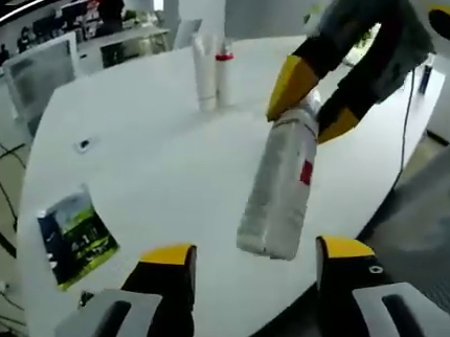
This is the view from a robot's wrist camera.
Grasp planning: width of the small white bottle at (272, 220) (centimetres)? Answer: Close to 3.1 centimetres.
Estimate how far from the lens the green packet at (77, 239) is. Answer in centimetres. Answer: It's 20.6 centimetres away.
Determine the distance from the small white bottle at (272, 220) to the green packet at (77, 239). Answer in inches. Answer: The distance is about 11.4 inches.
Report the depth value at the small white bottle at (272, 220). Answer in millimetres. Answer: About 105 millimetres from the camera.
